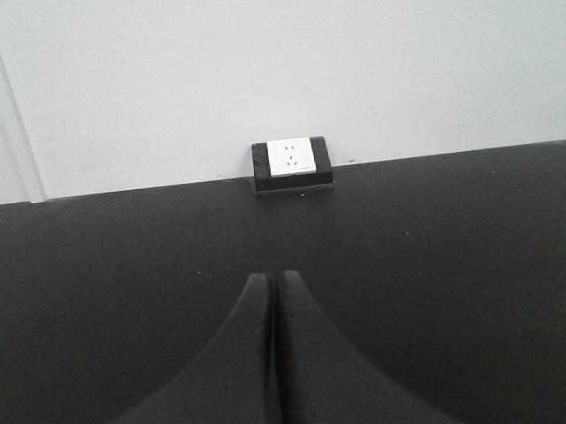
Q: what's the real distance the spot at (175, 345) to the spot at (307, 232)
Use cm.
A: 26.3
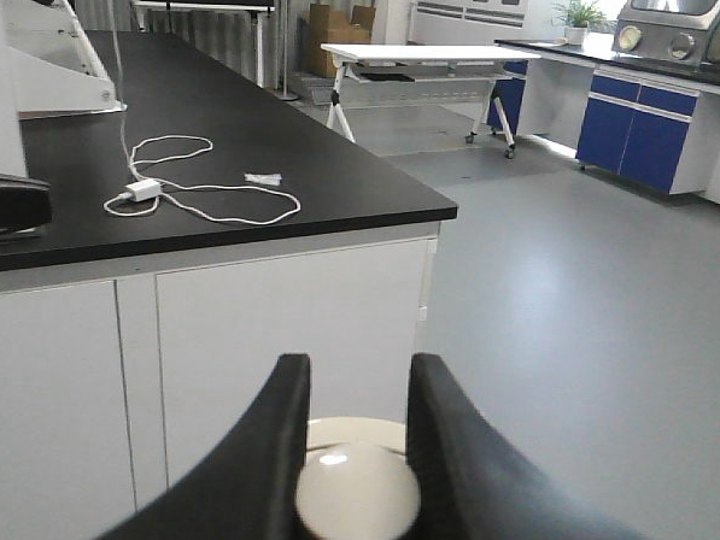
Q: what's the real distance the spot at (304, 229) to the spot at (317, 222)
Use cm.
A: 2.6
